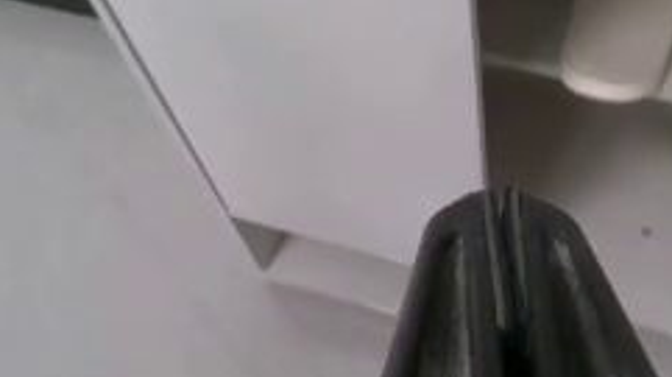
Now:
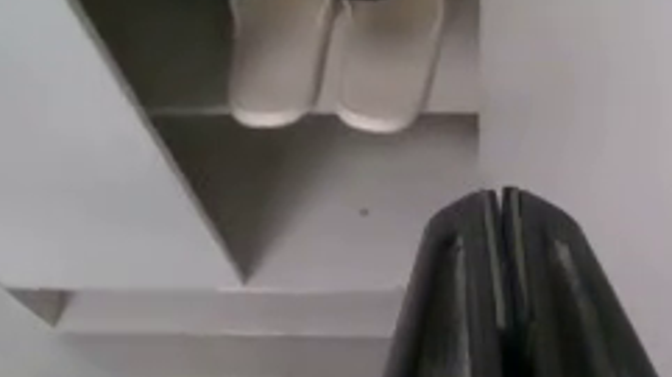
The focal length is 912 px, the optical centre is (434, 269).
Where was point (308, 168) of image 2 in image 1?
[594, 164]
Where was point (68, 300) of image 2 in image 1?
[285, 244]
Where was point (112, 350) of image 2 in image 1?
[322, 313]
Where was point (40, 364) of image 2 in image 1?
[243, 307]
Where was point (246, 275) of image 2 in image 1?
hidden
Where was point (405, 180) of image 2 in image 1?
out of view
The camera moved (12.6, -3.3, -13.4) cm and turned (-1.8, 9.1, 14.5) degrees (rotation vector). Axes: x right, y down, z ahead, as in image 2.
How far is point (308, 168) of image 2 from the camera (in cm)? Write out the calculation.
In image 1: (594, 164)
Lens distortion: small
Without the rotation = (594, 164) rotated by (1.8, -9.1, -14.5) degrees = (415, 118)
Parallax in x = 415 − 308 = 107 px
Pixels from centre = 415 − 434 = -19 px
Depth = (focal length × move right − pixels from centre × move ahead) / parallax = (912 × 12.6 − (-19) × (-13.4)) / 107 = (11491.2 − 254.6) / 107 = 11236.6 / 107 = 105.0 cm
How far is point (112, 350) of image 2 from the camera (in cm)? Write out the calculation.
In image 1: (322, 313)
Lens distortion: small
Without the rotation = (322, 313) rotated by (1.8, -9.1, -14.5) degrees = (184, 332)
Parallax in x = 184 − 112 = 72 px
Pixels from centre = 184 − 434 = -250 px
Depth = (focal length × move right − pixels from centre × move ahead) / parallax = (912 × 12.6 − (-250) × (-13.4)) / 72 = (11491.2 − 3350) / 72 = 8141.2 / 72 = 113.1 cm
